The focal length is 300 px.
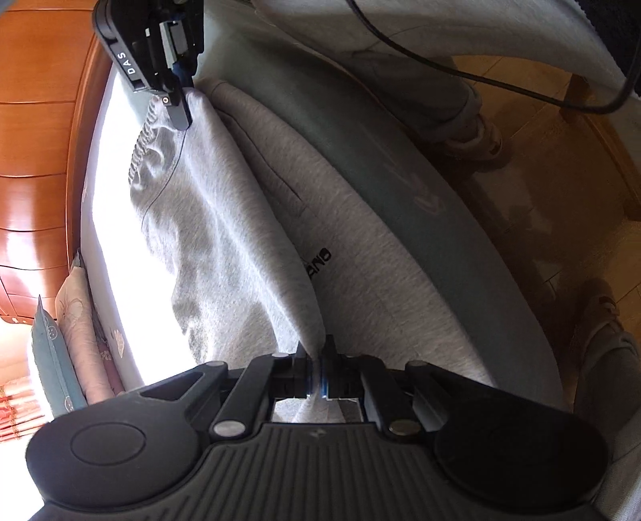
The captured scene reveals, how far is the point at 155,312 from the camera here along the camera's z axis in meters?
0.372

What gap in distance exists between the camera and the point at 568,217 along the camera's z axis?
1.819 ft

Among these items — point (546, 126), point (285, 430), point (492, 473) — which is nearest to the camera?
point (492, 473)

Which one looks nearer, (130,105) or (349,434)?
(349,434)

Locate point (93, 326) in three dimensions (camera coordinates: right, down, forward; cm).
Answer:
(-72.9, 18.2, 76.5)

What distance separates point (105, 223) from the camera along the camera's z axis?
1.659ft

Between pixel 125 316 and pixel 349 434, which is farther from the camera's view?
pixel 125 316

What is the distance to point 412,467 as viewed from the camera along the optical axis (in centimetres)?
4.6

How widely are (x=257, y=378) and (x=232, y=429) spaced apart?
1.06 inches

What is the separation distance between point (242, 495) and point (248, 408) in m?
0.029

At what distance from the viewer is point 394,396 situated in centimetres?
7.4

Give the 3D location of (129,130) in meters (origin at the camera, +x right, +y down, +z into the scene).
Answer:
(-0.278, -0.208, 0.345)

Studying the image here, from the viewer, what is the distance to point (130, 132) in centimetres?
34.3

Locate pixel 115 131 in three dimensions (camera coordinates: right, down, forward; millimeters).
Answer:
(-349, -242, 392)

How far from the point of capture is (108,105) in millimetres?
420

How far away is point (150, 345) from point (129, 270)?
0.418 feet

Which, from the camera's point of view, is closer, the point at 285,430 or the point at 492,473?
the point at 492,473

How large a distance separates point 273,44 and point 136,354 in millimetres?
591

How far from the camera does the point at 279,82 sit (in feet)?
0.558

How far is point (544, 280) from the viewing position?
62.4cm

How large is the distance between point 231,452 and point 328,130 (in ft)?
0.517

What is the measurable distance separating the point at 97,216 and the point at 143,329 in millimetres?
333

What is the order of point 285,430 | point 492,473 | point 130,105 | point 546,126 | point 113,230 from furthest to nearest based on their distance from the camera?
point 546,126 → point 113,230 → point 130,105 → point 285,430 → point 492,473
